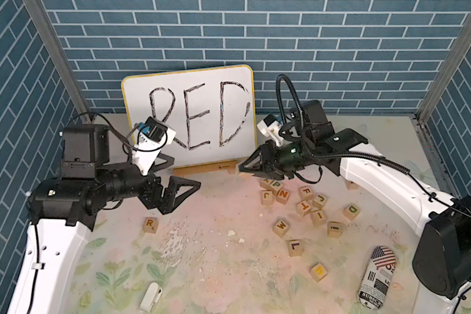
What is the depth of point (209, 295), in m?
0.857
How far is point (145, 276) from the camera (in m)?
0.879
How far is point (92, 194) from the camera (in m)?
0.481
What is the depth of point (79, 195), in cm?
46.9
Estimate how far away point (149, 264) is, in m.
0.902
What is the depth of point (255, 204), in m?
1.014
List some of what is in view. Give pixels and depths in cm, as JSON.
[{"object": "wooden block red R", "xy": [149, 224], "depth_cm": 93.8}, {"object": "wooden block green I", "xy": [334, 228], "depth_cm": 93.8}, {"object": "flag printed metal tin", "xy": [379, 271], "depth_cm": 85.8}, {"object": "wooden block green letter", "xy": [350, 211], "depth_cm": 97.0}, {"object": "wooden block brown W", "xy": [281, 225], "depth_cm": 93.8}, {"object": "wooden block yellow letter", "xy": [318, 272], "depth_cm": 85.7}]
